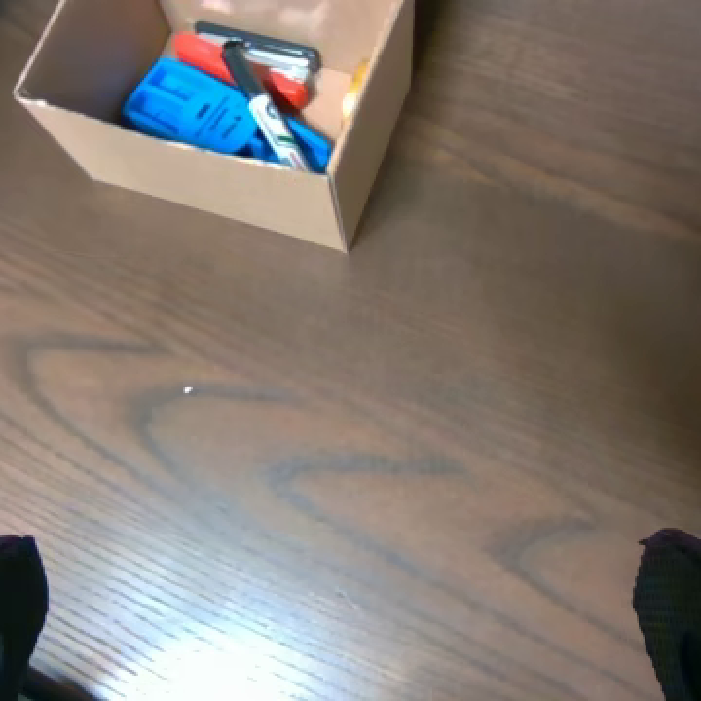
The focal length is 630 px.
[INFO] offset from gripper axis to the box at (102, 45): Left: 15.2 centimetres, up: 8.0 centimetres.
[INFO] the box axial distance ahead of gripper: 37.7 centimetres.
